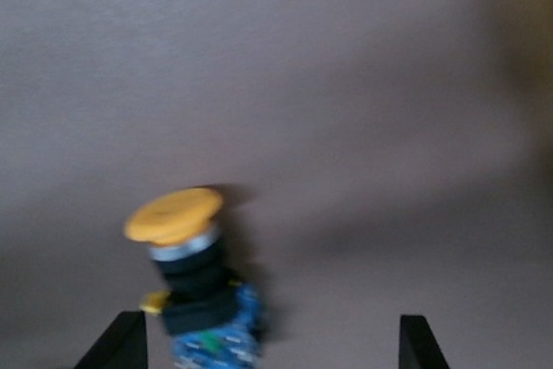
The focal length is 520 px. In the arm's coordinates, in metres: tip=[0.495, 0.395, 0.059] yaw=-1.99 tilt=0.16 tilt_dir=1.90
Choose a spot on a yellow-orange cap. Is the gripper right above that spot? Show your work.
Yellow-orange cap: at (177, 218)
Spot straight below the gripper: (302, 247)
Gap right in the picture ≈ -0.046 m
Gap up in the picture ≈ 0.024 m
Picture right, in the arm's axes = (cos(yaw), sin(yaw)) = (cos(-1.99), sin(-1.99)) = (-0.407, -0.913)
Picture up, in the arm's axes = (-sin(yaw), cos(yaw)) = (0.913, -0.407)
Move = gap right * picture right + gap up * picture up = -0.046 * (-0.407, -0.913) + 0.024 * (0.913, -0.407) = (0.041, 0.032) m
Goal = tip + move = (0.495, 0.395) + (0.041, 0.032) = (0.536, 0.427) m
Length of the move = sqrt(0.041^2 + 0.032^2) = 0.052 m
Lined up (within 0.02 m)? 0.052 >= 0.02, so no
